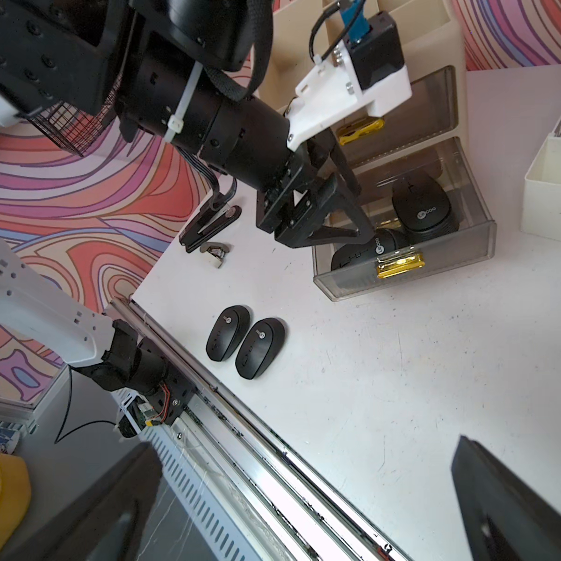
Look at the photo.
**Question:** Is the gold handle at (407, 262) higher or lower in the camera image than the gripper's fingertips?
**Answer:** higher

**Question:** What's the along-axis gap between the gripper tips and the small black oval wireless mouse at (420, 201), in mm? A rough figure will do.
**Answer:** approximately 315 mm

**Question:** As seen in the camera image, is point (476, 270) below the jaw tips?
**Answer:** no

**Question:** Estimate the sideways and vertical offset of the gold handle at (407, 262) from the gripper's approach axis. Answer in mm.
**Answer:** right: 108 mm, down: 55 mm

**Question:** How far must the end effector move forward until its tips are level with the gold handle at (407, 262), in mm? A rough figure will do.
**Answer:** approximately 267 mm

